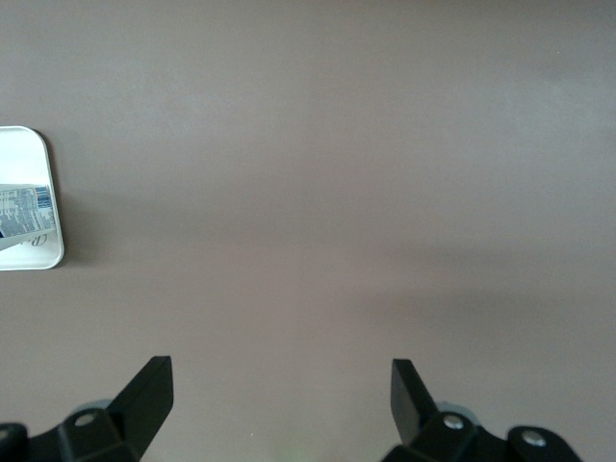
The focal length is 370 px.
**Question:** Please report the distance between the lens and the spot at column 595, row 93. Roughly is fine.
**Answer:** 537 millimetres.

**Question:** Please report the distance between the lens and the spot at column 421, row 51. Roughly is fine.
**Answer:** 529 millimetres.

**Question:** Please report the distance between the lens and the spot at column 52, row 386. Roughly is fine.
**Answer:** 646 millimetres.

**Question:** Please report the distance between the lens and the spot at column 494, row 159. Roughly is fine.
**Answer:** 558 millimetres.

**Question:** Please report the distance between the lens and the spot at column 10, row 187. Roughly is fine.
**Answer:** 508 millimetres.

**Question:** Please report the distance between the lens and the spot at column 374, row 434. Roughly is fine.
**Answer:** 660 millimetres.

